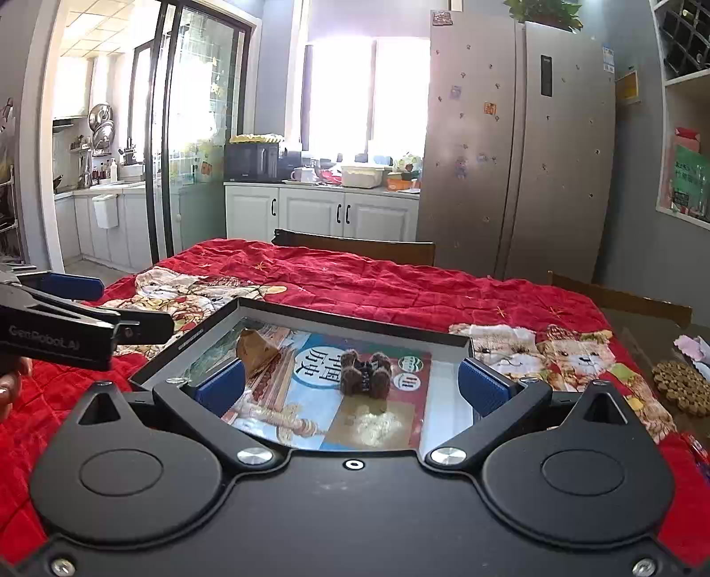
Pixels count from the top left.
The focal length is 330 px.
Prompt: I want to know how far point column 249, row 219 is from the camera. Give it in feet.
Response: 7.1 ft.

Prompt: Estimate depth: point column 279, row 141. Give it in feet.
Response: 7.1 ft.

Prompt: Could you tell me how far apart point column 142, row 338 and point column 364, row 160 really are, in feet?
Response: 7.2 ft.

Prompt: ok so point column 364, row 160 and point column 124, row 81, which one is further away from the camera in this shot
Response: Point column 124, row 81.

